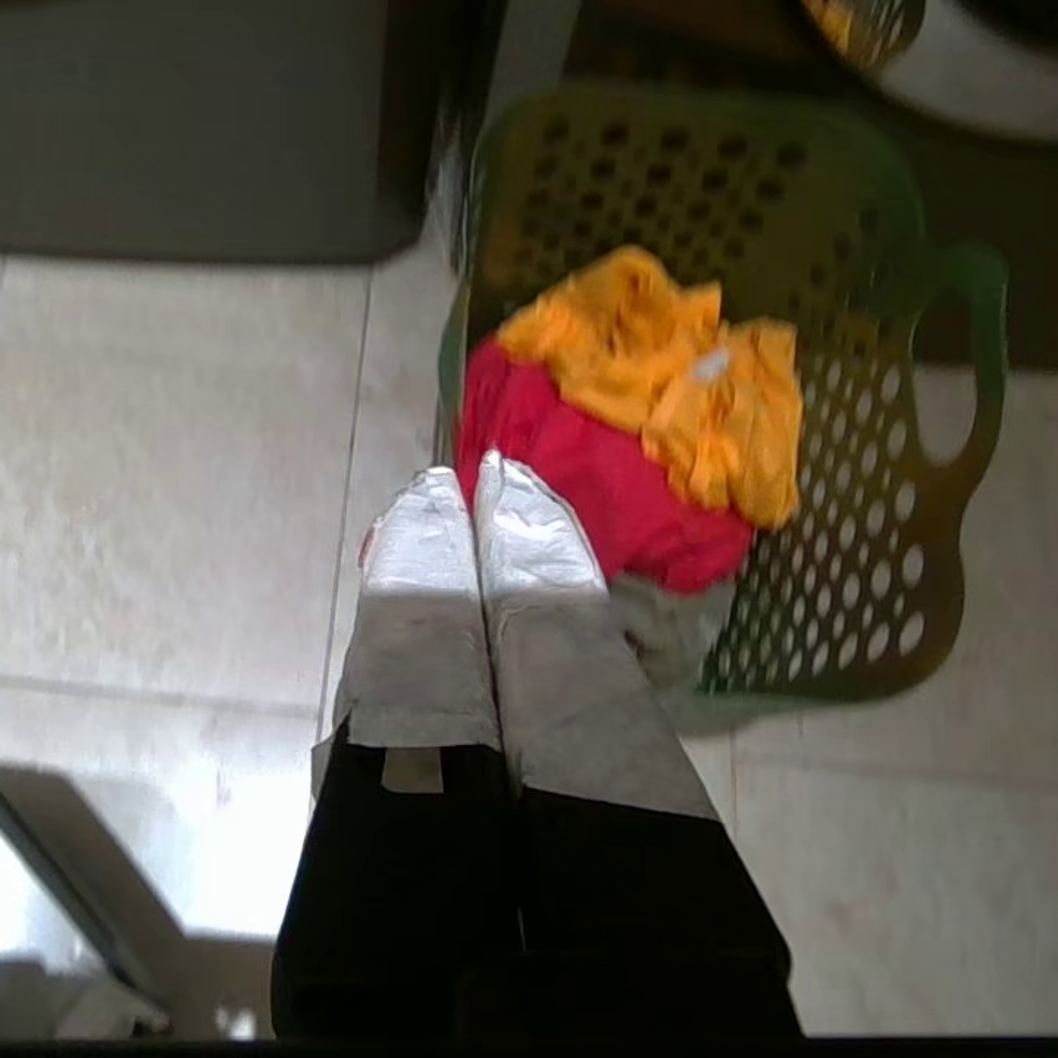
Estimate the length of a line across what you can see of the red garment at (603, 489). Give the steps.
True size ~ 23.1 cm
Opposite edges: (464, 414), (739, 563)
Size in the image = sqrt((739 - 464)**2 + (563 - 414)**2) = 313 px
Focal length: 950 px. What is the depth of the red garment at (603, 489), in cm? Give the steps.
Depth = focal length * true size / size in the image = 950 * 23.1 / 313 = 70.1 cm
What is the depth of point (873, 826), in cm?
76.6
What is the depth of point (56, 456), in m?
0.817
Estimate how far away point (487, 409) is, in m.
0.702
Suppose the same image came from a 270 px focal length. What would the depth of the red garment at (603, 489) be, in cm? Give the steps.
Depth = focal length * true size / size in the image = 270 * 23.1 / 313 = 19.9 cm
